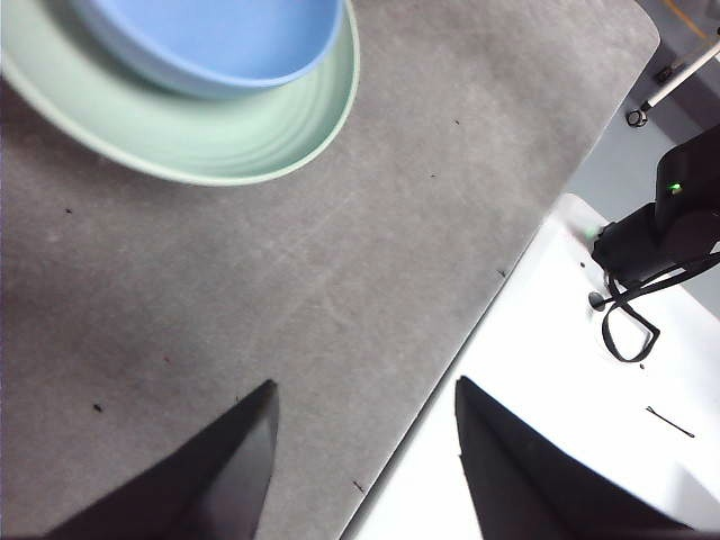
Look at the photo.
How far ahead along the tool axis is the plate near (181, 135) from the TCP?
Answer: 0.213 m.
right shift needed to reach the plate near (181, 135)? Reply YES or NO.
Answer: NO.
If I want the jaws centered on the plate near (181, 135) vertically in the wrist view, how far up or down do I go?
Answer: Up by 0.039 m.
